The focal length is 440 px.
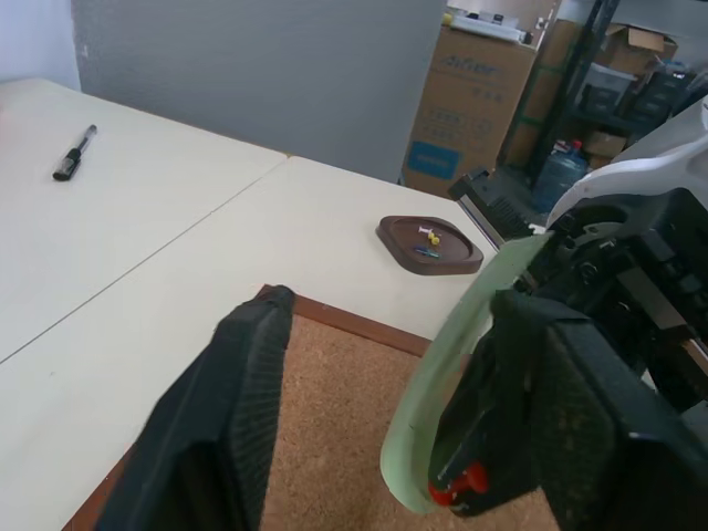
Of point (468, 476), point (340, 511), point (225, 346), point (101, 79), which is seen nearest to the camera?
point (225, 346)

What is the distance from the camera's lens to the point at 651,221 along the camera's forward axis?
0.116 m

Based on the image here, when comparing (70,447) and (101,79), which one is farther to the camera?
(101,79)

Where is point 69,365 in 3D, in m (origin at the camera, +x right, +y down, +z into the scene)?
(-0.159, 0.057, 0.242)

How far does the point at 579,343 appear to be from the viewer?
72mm

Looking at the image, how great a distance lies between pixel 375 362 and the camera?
27.6cm

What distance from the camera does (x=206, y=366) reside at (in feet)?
0.225

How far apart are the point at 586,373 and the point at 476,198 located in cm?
8.4

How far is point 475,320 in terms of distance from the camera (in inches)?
4.54

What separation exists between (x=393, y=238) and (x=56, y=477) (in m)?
0.307

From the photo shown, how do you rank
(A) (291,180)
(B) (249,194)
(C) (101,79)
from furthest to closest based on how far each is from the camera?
(C) (101,79) > (A) (291,180) > (B) (249,194)

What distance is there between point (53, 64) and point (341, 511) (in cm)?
83.2

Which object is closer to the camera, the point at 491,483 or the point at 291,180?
the point at 491,483

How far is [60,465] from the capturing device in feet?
0.642

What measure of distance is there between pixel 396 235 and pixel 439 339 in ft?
1.019

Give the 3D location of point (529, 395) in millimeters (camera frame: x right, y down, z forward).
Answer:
(35, 26, 86)

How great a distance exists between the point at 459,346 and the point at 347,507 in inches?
4.81

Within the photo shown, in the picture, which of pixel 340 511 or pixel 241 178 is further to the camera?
pixel 241 178

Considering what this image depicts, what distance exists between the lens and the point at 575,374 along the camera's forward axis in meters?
0.068

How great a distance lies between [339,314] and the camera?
0.308m

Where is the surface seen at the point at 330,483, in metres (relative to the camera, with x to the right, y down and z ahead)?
(-0.011, 0.102, 0.202)

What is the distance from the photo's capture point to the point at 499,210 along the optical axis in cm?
13.8

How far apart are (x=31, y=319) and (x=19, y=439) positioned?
0.089 metres
